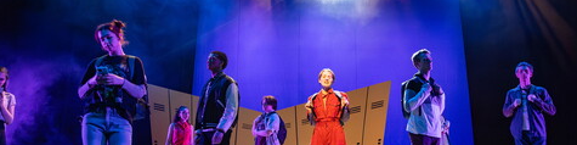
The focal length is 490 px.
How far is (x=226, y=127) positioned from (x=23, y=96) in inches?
103

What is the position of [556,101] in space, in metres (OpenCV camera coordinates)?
(3.54, 0.39, 6.22)

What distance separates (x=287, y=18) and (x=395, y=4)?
1905 mm

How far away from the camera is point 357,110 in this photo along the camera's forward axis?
23.6ft

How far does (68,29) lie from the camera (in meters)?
5.31

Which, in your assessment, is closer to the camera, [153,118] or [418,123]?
[418,123]

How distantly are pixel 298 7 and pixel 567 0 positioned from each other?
4.23 meters

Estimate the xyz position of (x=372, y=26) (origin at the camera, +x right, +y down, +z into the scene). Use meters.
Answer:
(1.45, -0.80, 8.31)

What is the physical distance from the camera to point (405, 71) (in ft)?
26.3

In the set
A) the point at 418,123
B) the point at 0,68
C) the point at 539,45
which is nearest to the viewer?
the point at 418,123

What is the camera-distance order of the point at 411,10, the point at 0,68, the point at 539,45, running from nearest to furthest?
1. the point at 0,68
2. the point at 539,45
3. the point at 411,10

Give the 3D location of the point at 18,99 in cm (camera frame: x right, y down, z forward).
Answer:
(-266, 26, 498)

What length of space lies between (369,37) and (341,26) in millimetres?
520

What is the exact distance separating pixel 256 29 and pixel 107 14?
119 inches

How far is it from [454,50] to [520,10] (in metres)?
1.39

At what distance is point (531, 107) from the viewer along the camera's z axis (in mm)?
4688

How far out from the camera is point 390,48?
26.8 feet

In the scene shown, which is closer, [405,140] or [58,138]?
[58,138]

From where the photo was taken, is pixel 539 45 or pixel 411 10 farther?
pixel 411 10

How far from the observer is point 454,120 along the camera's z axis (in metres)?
7.62

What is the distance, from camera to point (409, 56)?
809 centimetres

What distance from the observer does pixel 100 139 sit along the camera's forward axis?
2.87 m

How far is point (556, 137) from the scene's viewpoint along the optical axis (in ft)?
20.1
